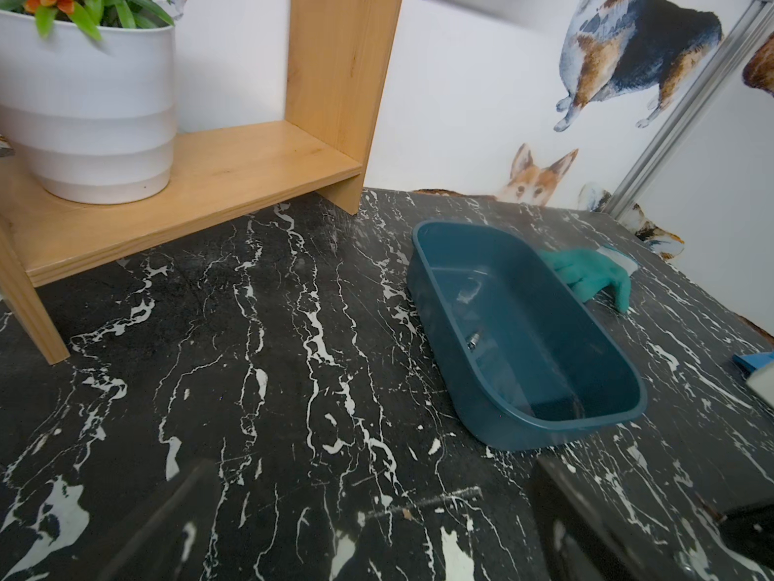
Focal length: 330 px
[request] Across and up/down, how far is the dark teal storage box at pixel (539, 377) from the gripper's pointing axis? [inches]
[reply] Right: 6.6 inches, down: 5.6 inches.
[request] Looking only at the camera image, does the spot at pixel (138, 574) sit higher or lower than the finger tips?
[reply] Lower.
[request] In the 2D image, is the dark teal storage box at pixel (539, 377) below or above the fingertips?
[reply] Above.
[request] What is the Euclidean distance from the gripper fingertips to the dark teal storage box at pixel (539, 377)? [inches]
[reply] Roughly 11.8 inches.
